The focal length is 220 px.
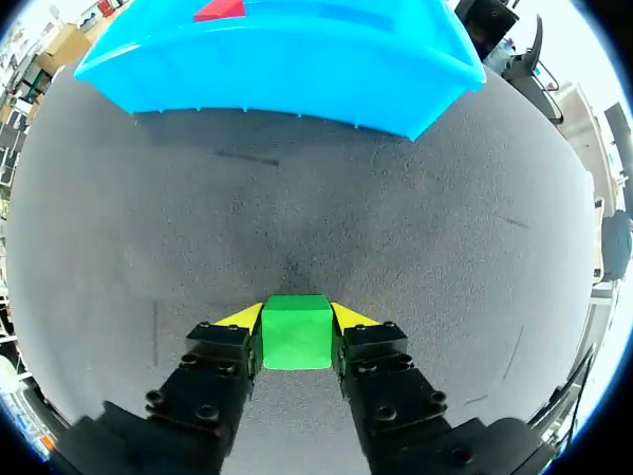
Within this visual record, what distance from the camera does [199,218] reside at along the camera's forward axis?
4.27 inches

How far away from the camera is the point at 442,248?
115mm

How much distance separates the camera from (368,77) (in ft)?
0.25

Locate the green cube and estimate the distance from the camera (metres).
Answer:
(296,338), 0.085 metres

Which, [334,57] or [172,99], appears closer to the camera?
[334,57]

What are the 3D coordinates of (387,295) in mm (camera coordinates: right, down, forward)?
(38, 31, 112)

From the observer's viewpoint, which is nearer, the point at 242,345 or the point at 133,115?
the point at 242,345

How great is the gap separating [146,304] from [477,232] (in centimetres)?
21.3

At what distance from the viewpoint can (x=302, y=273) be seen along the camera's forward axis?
0.362 ft

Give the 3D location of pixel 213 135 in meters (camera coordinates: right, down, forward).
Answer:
(-0.059, -0.059, 0.110)

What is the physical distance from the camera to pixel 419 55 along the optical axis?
2.16 inches

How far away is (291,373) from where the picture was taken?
0.11 meters

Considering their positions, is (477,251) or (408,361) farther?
(477,251)

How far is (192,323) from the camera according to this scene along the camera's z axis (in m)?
0.11

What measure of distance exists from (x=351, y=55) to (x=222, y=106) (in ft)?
0.28

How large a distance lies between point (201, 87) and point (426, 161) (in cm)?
13.6

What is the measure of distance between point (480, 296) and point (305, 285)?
0.379ft

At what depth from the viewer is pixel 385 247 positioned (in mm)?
113
